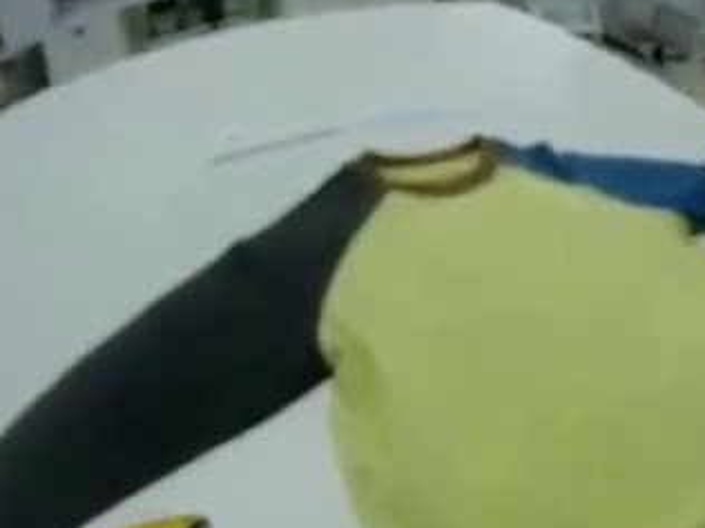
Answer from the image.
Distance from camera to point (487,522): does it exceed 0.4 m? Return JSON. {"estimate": false}
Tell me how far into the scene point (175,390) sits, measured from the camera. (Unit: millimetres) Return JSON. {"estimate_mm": 272}
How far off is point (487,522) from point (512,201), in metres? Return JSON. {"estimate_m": 0.270}
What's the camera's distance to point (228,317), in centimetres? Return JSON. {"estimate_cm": 31.3}
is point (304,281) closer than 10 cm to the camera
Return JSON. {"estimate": false}
